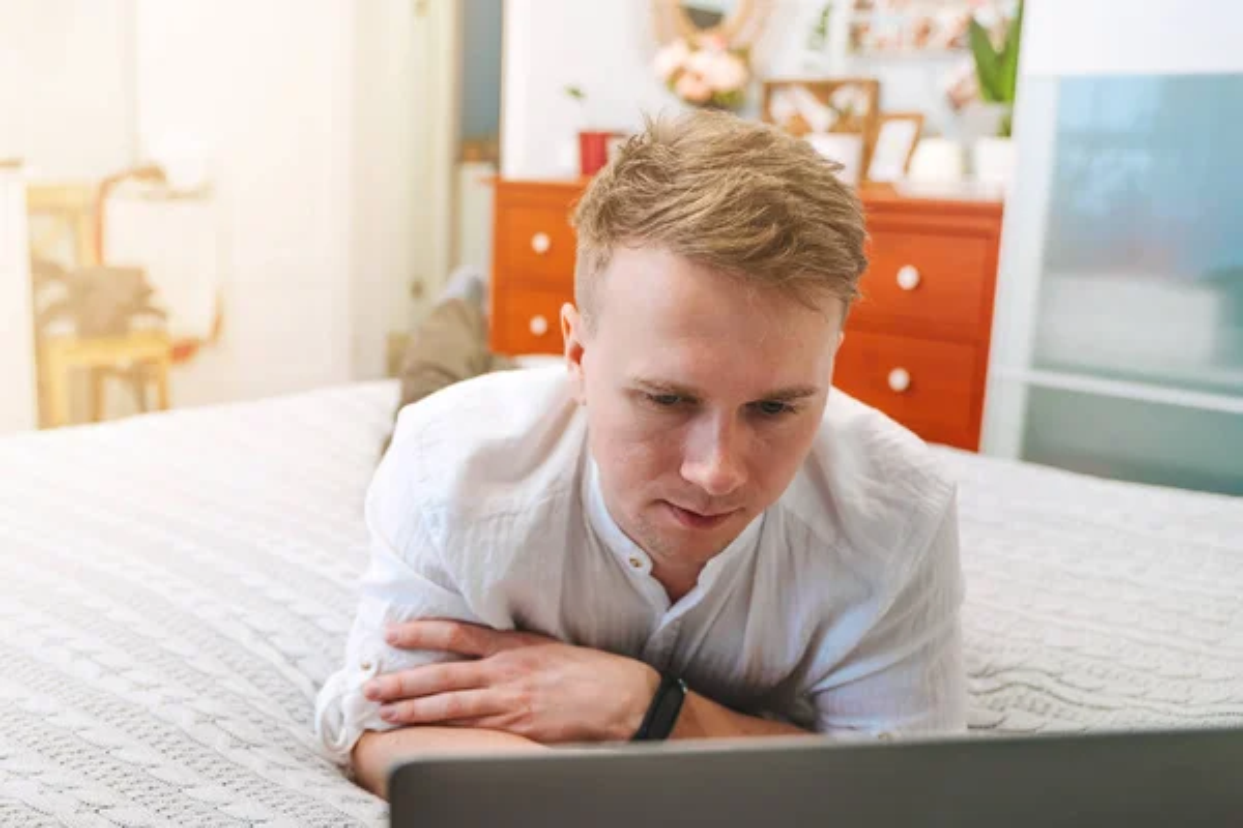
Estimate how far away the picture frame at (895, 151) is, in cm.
302.4
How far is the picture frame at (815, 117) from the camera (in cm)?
316.6
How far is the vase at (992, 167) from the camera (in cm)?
272.3
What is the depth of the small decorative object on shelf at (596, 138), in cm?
322.5
